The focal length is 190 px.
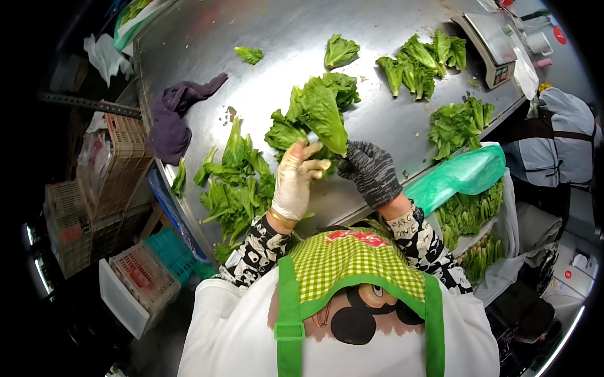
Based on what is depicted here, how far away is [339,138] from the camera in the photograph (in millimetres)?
304

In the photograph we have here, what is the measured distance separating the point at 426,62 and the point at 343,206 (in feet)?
1.502

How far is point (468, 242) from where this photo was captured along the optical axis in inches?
18.26

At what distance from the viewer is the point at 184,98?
38.1cm

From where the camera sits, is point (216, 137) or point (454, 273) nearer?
point (454, 273)

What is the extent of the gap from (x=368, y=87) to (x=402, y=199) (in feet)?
1.017

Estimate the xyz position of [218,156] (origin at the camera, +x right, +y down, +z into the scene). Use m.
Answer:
(-0.243, -0.089, 0.447)

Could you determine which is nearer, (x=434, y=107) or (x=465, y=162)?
(x=465, y=162)

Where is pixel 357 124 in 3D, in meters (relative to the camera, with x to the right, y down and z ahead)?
(0.109, -0.162, 0.443)

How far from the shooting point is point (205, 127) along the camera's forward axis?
433 mm

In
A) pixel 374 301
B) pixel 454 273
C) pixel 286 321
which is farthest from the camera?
pixel 454 273

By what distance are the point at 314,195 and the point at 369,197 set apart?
0.176m

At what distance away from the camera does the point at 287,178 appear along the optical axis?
0.962ft

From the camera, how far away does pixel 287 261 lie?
282mm

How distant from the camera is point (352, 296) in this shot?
0.683 ft

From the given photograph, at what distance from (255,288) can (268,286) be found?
0.072ft

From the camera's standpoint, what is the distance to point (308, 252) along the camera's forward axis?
30.2 centimetres

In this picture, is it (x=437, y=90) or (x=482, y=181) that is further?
(x=437, y=90)

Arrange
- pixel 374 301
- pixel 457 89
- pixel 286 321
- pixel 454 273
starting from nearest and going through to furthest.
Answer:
pixel 286 321
pixel 374 301
pixel 454 273
pixel 457 89

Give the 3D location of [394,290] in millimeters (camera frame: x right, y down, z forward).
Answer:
(88, 107, 173)

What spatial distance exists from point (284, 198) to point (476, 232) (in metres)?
0.593

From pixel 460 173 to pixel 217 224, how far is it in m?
0.636

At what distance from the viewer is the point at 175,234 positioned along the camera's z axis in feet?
3.955
